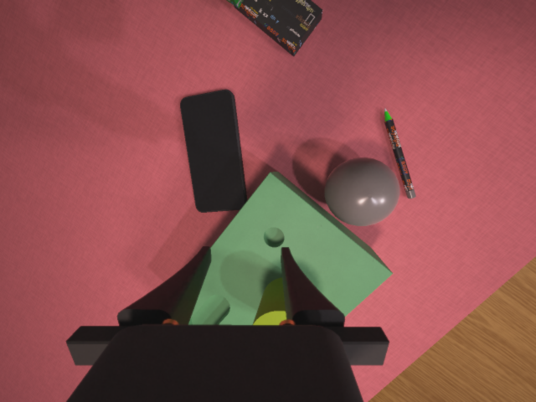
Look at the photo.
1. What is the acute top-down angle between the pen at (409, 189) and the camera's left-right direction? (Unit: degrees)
70 deg.
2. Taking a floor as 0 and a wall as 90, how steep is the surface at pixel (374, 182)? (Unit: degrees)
22 deg.
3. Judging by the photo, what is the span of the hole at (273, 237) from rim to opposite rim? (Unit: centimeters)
2 cm.
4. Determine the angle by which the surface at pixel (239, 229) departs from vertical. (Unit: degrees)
90 deg.
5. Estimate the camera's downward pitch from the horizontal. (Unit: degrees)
77 deg.
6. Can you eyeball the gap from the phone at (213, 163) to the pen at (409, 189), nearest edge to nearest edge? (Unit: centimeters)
16 cm.
